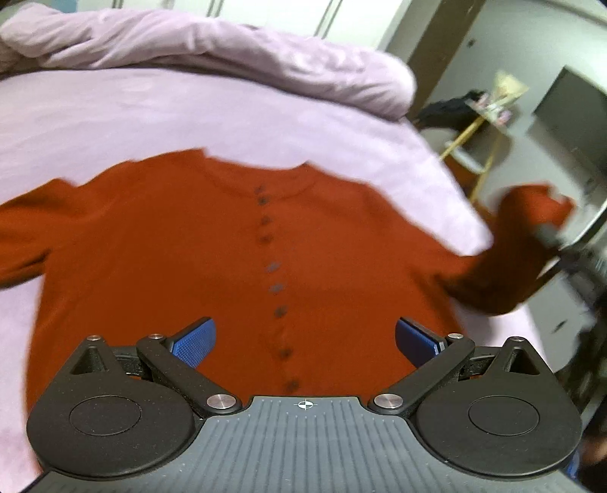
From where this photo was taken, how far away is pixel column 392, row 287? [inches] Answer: About 13.8 in.
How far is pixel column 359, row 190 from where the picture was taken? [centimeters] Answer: About 46.5 cm.
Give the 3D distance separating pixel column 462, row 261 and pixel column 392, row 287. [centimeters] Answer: About 19.9 cm.
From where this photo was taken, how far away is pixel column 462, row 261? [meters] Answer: About 0.451 m.
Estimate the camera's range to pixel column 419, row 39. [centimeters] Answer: About 285.0 cm.
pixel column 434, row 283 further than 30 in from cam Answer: No.
